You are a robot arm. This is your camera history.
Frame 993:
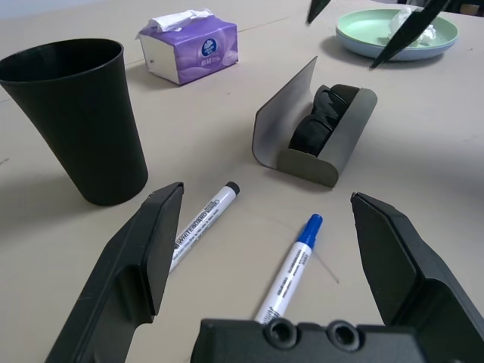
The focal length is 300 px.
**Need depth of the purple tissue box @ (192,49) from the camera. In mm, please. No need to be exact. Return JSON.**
{"result_mm": 421}

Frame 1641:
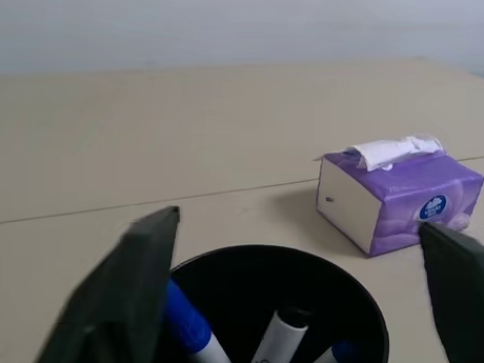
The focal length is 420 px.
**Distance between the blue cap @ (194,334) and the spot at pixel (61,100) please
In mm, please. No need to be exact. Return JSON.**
{"result_mm": 685}

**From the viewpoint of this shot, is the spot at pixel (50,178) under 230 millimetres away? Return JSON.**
{"result": false}

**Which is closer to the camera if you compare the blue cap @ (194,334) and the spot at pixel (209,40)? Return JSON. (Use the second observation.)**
{"result": "blue cap @ (194,334)"}

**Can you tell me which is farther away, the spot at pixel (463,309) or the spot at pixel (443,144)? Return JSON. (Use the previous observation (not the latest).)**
{"result": "spot at pixel (443,144)"}

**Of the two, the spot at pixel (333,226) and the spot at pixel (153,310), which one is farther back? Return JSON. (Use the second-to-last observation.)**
{"result": "spot at pixel (333,226)"}

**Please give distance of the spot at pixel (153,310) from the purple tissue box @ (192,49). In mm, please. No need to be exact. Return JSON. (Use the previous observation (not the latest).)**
{"result_mm": 406}

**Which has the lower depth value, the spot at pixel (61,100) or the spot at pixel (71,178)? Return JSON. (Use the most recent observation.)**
{"result": "spot at pixel (71,178)"}

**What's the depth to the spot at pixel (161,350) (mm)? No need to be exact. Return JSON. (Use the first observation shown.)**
{"result_mm": 175}

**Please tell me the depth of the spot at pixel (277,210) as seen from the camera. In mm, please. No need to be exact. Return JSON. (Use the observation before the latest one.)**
{"result_mm": 254}

